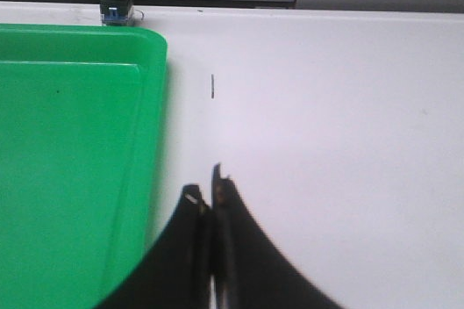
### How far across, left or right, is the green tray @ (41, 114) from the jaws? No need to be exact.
About 5 inches to the left, I think.

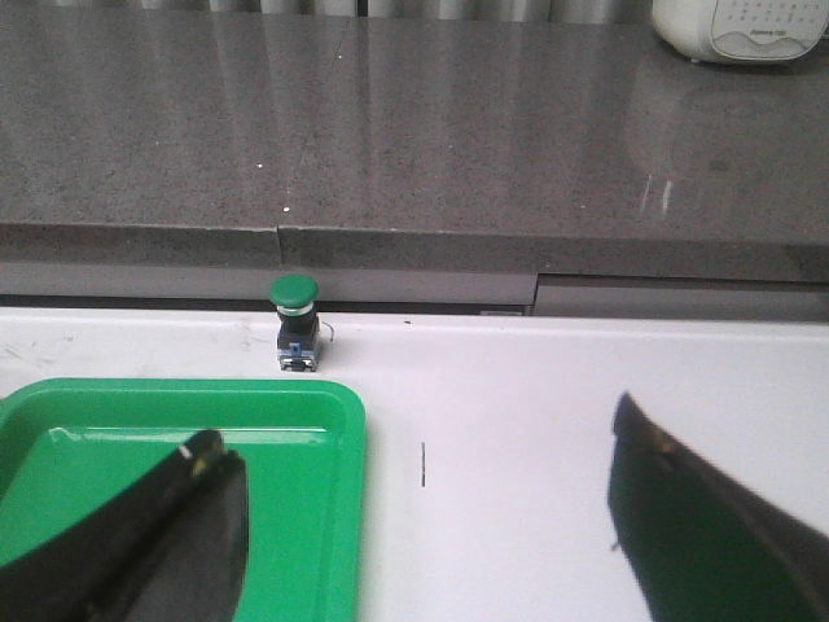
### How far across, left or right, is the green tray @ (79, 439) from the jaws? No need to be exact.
About 10 inches to the left, I think.

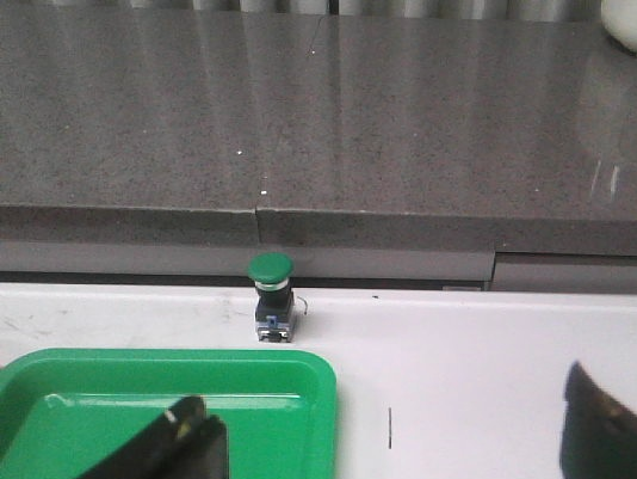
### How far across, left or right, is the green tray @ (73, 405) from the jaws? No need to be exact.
About 10 inches to the left, I think.

